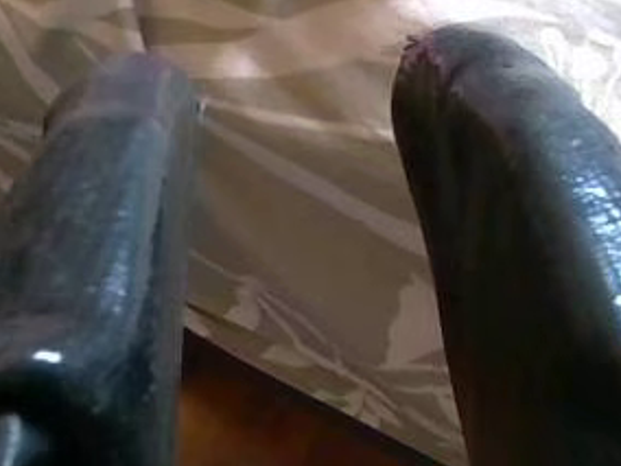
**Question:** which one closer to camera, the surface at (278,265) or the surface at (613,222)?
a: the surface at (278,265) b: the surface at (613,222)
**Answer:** b: the surface at (613,222)

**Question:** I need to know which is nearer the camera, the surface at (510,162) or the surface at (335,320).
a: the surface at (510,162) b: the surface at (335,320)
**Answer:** a: the surface at (510,162)

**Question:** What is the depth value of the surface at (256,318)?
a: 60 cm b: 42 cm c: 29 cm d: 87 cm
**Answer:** b: 42 cm

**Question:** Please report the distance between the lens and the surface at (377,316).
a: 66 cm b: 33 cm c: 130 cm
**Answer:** b: 33 cm

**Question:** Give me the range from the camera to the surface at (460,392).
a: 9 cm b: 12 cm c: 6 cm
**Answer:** a: 9 cm

